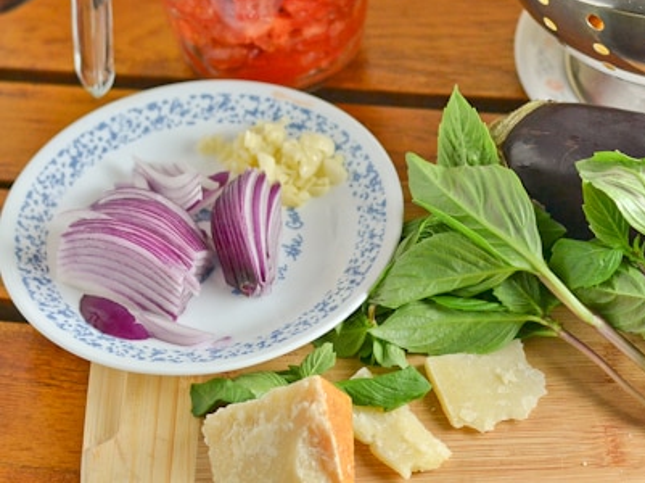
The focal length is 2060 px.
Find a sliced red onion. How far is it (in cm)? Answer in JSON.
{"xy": [134, 251], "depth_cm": 85.2}
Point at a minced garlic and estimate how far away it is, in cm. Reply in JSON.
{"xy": [282, 160], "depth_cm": 91.7}
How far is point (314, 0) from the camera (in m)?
0.946
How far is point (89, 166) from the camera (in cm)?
92.1
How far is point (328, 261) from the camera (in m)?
0.888
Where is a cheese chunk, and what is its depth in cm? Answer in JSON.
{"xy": [486, 387], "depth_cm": 82.9}
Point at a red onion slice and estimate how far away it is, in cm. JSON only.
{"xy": [248, 232], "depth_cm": 86.7}
